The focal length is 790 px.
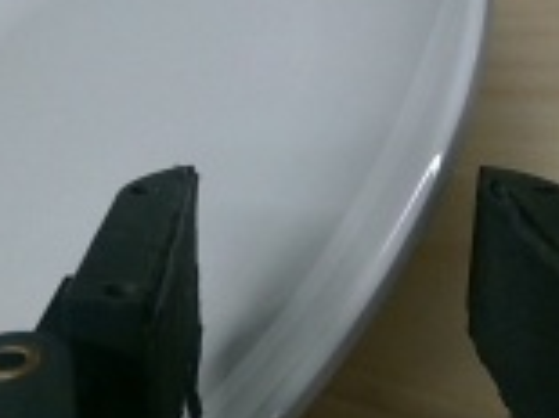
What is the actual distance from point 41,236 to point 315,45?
3.08 inches

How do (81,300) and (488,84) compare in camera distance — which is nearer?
(81,300)

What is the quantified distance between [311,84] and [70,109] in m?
0.072

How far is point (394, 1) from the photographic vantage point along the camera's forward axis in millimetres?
147

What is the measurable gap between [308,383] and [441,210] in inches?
2.93

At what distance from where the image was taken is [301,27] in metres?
0.169

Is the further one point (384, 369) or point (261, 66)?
point (261, 66)

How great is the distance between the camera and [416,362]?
0.142 metres

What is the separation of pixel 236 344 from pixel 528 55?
90 mm

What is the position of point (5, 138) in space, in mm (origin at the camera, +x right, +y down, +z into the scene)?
(-73, -19, 206)

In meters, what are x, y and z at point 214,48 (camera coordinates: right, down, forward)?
(-0.015, -0.038, 0.183)

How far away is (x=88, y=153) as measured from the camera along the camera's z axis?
0.189 metres

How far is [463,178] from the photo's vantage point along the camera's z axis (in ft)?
0.518

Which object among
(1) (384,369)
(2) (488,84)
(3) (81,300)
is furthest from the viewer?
(2) (488,84)

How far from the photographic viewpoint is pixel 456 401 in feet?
0.445

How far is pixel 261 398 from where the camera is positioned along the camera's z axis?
91 millimetres

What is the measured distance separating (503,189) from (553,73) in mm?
84

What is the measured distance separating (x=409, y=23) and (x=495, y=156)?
0.035 metres

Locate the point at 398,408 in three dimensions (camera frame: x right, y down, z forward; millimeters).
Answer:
(21, 35, 139)

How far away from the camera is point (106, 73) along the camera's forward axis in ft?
0.653

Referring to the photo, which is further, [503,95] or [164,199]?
[503,95]

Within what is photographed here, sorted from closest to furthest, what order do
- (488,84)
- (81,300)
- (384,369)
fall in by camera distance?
(81,300) < (384,369) < (488,84)

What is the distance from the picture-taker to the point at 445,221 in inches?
6.09
